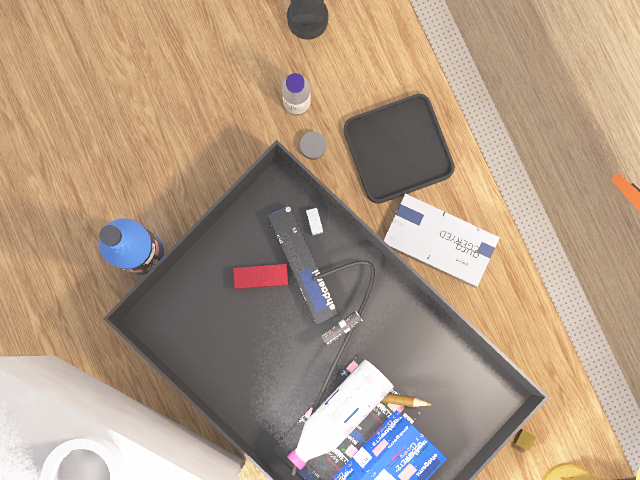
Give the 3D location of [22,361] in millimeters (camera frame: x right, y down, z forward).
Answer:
(-437, 178, 1670)

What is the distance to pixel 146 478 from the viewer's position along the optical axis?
1.49 m

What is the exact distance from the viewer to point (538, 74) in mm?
2356

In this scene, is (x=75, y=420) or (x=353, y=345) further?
(x=353, y=345)

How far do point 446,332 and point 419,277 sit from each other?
0.510 ft

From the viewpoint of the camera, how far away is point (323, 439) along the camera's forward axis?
1762 millimetres

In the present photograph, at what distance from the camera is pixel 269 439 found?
6.272ft

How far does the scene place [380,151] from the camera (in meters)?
1.96

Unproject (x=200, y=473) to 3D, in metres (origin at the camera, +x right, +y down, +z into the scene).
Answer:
(-0.161, 0.314, 1.532)

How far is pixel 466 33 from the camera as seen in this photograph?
2.79m

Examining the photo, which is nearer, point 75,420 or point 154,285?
point 75,420

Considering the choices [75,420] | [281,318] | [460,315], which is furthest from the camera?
[281,318]

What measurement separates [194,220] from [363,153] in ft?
1.02

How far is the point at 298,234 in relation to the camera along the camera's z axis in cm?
190.8

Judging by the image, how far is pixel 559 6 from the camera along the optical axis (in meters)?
2.05

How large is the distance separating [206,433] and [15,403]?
1.578 feet

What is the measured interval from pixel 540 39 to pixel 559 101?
13.8cm
